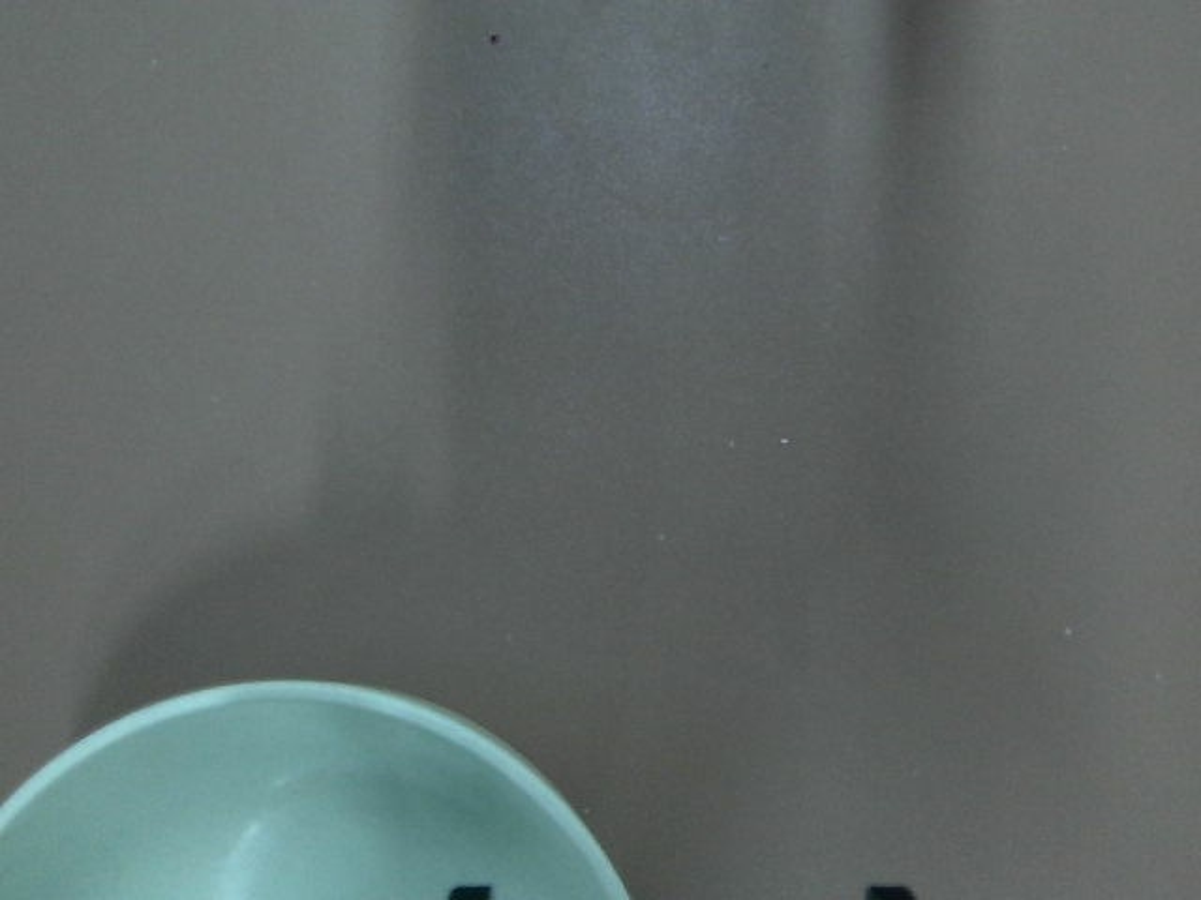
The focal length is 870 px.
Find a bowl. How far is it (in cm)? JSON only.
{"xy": [265, 788], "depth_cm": 19.1}
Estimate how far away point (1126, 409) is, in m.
0.212
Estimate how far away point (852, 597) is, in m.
0.208
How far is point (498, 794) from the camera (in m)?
0.171
